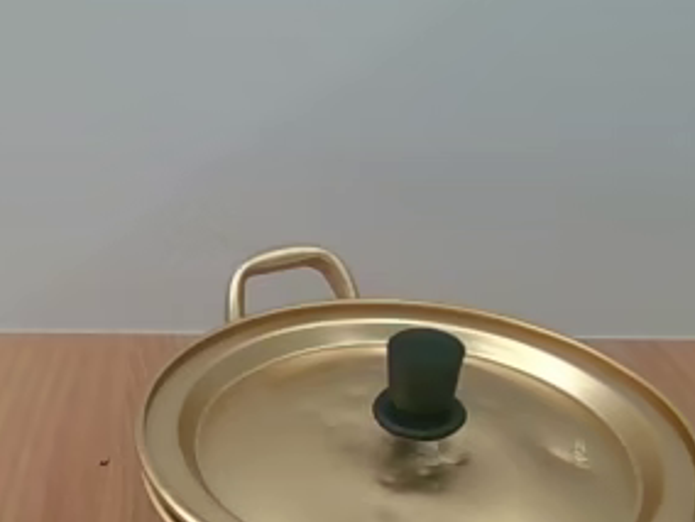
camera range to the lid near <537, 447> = 11 in
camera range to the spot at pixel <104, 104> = 17 in
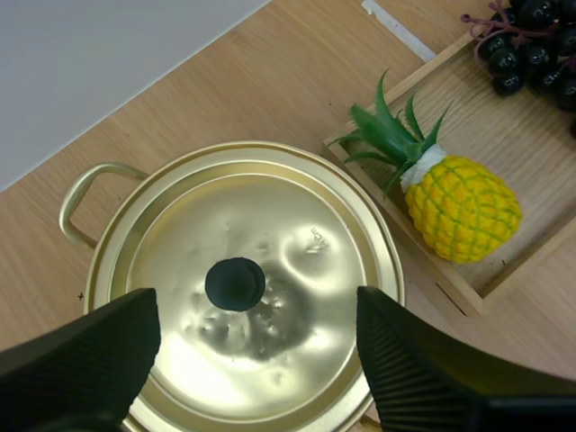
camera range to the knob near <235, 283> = 6 in
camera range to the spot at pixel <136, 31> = 13 in
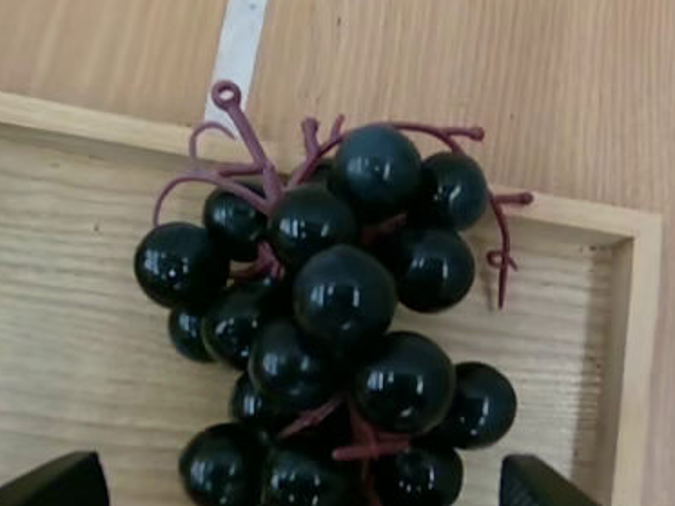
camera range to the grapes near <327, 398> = 6 in
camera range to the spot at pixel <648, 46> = 9 in
